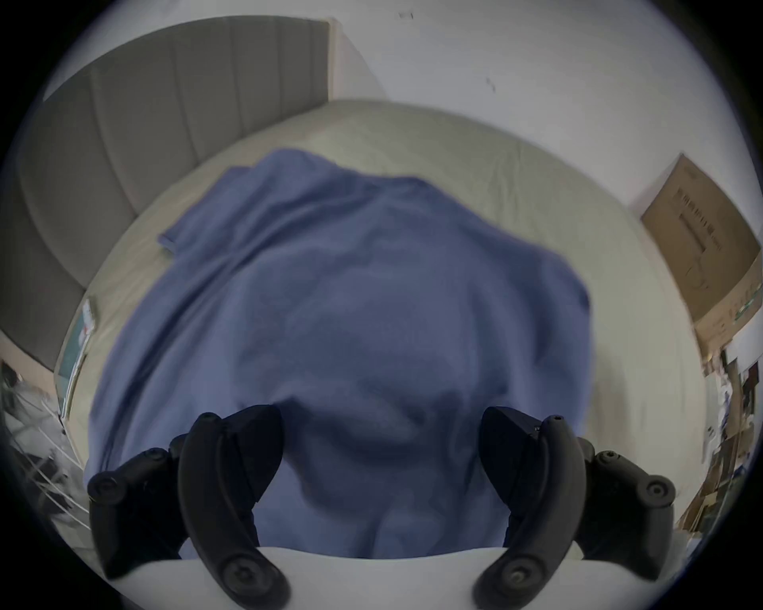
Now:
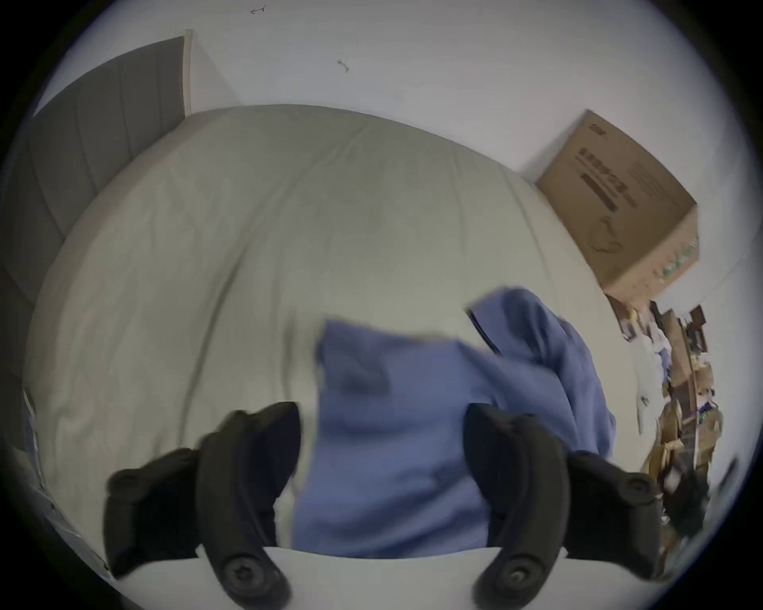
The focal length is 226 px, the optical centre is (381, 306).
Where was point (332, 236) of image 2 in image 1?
[563, 233]
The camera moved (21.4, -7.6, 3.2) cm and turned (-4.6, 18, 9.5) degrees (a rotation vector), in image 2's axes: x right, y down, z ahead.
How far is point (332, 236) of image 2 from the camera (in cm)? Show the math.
Match in image 1: (563, 233)
Lens distortion: too large to triangulate
Estimated depth ~ 26.8 cm
